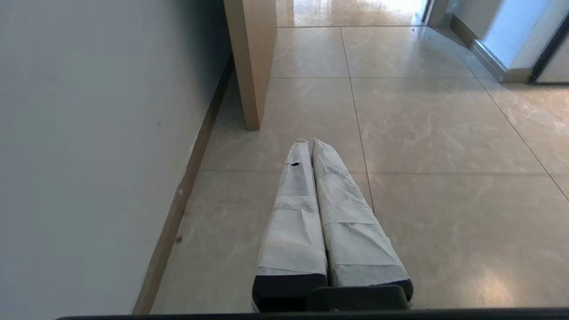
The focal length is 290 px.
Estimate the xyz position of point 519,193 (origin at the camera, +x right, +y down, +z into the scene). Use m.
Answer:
(0.763, 0.090, 0.924)

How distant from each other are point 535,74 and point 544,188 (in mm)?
669

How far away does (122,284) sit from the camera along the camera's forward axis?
0.630 metres

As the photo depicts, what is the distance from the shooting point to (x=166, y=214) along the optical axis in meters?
0.829

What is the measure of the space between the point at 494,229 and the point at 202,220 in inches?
34.44

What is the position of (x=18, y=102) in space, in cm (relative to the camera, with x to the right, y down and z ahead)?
(-35.9, -8.6, 39.0)

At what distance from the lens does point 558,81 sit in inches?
51.13

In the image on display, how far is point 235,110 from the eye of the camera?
1277mm

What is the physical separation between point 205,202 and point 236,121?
0.423 metres

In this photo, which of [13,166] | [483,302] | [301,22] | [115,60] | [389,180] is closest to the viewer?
[13,166]

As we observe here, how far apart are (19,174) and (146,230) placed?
0.367m

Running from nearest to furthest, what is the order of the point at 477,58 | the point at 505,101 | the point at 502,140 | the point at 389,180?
the point at 389,180 < the point at 502,140 < the point at 505,101 < the point at 477,58

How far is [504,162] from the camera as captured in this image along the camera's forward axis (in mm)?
1015

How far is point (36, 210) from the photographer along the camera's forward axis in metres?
0.420

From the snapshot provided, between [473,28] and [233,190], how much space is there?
1585mm

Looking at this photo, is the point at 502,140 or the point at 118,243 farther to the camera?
the point at 502,140

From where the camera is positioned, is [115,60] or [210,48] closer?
[115,60]

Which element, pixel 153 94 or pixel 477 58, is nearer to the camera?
pixel 153 94

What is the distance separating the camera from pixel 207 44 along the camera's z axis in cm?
116.4

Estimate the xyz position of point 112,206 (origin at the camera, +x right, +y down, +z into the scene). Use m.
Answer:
(-0.351, 0.084, 0.591)

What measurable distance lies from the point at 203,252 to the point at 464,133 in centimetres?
106.0

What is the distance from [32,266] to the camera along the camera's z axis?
41.7cm

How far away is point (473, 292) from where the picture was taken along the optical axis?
72.5 centimetres
